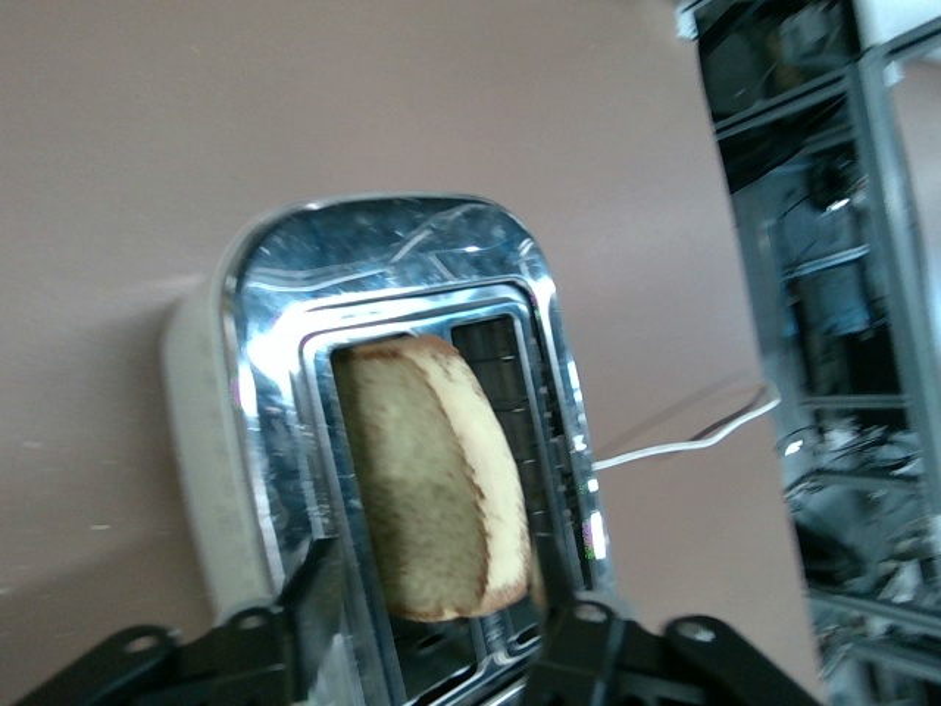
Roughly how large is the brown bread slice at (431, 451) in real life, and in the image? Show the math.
Real size ≈ 10.0 cm
Edges: (405, 336), (469, 617)
Size in the image = √((469 - 405)² + (617 - 336)²) = 288 px
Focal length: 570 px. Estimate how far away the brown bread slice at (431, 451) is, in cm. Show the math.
Distance = focal length · real size / size in the image = 570 · 10.0 / 288 = 19.8 cm
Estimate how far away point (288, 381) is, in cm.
19.3
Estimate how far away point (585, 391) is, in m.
0.524
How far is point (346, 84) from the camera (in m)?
0.410
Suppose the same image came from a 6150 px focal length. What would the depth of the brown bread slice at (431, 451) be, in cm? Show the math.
Distance = focal length · real size / size in the image = 6150 · 10.0 / 288 = 213.5 cm
